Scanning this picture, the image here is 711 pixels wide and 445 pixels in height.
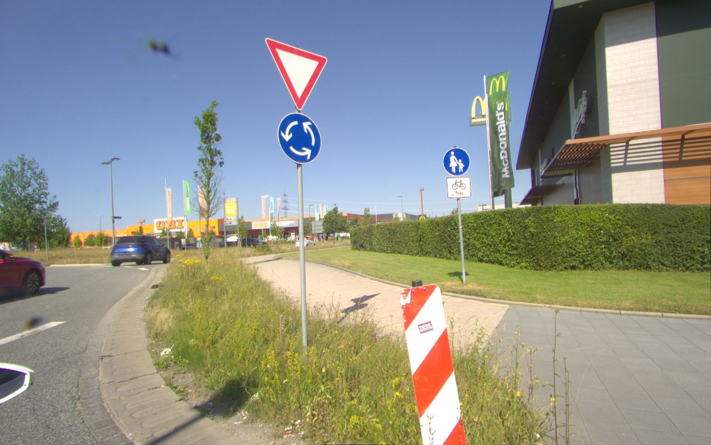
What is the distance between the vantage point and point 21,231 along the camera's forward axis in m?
39.6

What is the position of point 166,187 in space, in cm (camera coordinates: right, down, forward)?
(-2452, -523, 4704)

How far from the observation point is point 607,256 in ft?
31.1

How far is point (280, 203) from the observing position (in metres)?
76.5

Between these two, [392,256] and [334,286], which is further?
[392,256]

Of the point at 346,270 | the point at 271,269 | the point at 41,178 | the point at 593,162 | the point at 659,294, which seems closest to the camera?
the point at 659,294

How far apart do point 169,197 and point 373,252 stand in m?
36.8

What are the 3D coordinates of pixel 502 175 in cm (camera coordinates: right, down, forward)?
(885, -314, 2199)

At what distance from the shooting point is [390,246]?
1888cm

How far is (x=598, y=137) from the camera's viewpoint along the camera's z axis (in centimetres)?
1539

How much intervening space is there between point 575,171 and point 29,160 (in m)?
52.9

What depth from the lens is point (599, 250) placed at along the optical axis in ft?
29.8

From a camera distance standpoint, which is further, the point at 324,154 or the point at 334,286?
the point at 334,286

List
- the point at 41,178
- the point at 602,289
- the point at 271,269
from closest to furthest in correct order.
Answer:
the point at 602,289 < the point at 271,269 < the point at 41,178

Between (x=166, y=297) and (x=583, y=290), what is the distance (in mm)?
8543

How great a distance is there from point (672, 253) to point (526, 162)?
130 feet

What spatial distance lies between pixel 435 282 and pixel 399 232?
9.54m

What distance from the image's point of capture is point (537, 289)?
7.33 m

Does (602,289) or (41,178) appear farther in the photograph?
(41,178)

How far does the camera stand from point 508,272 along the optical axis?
32.6ft

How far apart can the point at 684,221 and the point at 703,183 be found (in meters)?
6.56

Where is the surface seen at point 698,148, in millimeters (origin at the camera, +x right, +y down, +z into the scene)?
(11994, -2724, 12735)

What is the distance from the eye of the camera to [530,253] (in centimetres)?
1007
